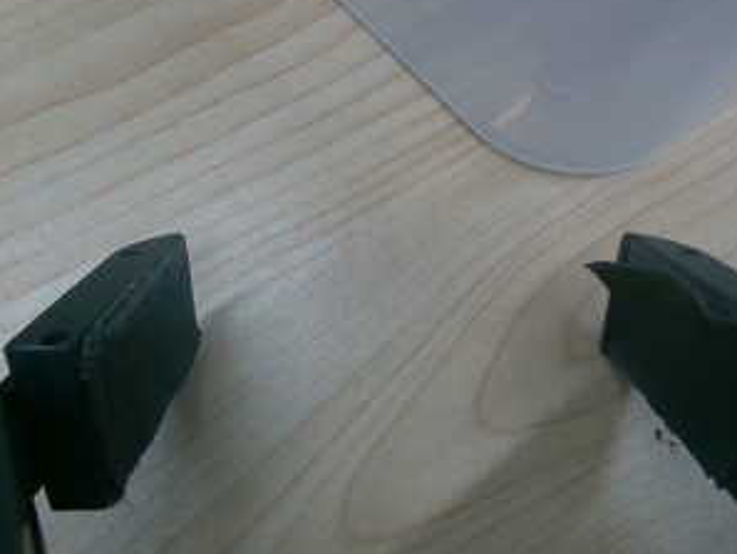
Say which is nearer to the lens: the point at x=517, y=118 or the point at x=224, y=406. the point at x=224, y=406
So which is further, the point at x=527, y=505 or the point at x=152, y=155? the point at x=152, y=155
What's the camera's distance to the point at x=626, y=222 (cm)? approximately 11.7cm
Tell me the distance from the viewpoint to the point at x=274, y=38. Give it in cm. approximately 13.6cm
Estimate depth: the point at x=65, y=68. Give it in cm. approximately 13.1cm
